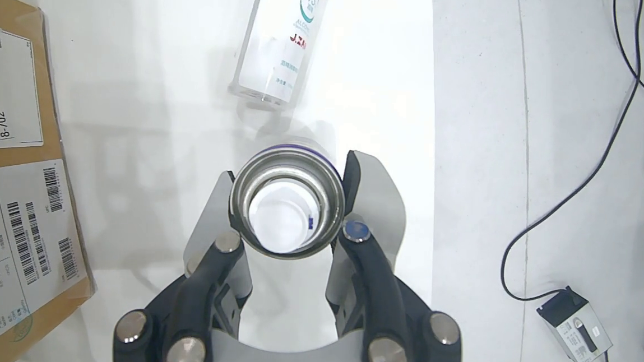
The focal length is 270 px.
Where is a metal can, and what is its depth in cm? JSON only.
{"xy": [286, 207], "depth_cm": 8.4}
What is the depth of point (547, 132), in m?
0.717
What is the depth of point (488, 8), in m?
0.677
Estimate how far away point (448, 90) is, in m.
0.718
